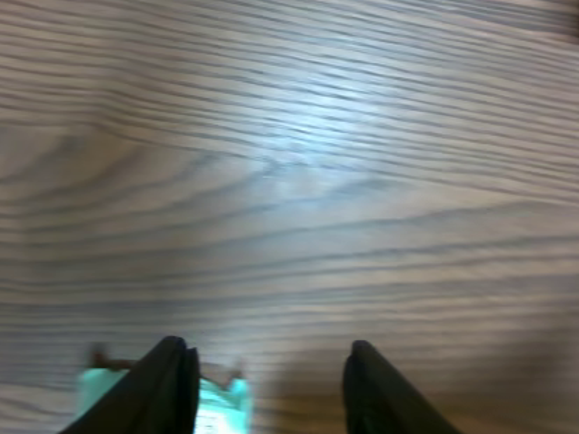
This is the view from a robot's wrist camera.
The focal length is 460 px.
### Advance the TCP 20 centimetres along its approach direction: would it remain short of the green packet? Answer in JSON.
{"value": false}

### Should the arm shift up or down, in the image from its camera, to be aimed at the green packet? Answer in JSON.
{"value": "down"}

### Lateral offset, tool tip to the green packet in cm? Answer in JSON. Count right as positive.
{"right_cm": -1.8}

